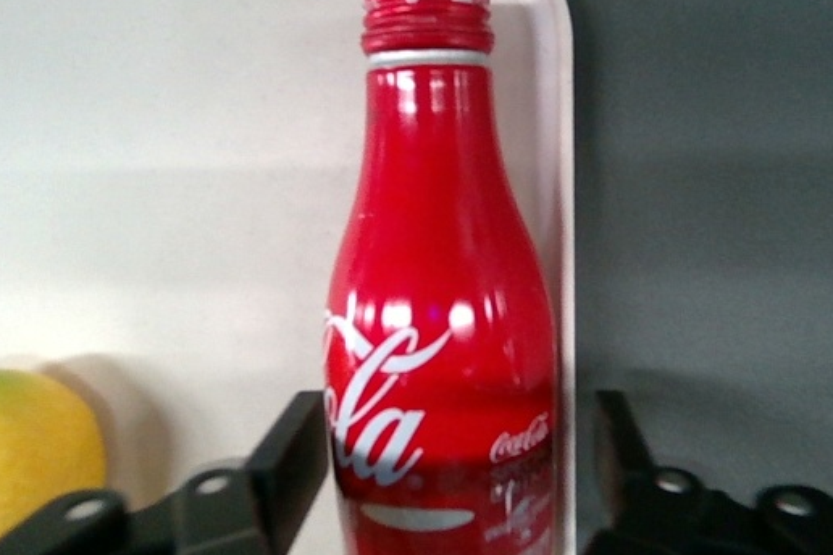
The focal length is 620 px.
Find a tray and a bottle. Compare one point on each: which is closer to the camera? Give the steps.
Tray: pixel (167, 65), depth ≈ 17.3 cm
Bottle: pixel (439, 339), depth ≈ 12.3 cm
Depths: 12.3 < 17.3
Closer: bottle
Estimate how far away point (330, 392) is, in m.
0.135
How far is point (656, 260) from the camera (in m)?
0.168
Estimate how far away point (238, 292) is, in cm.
17.8
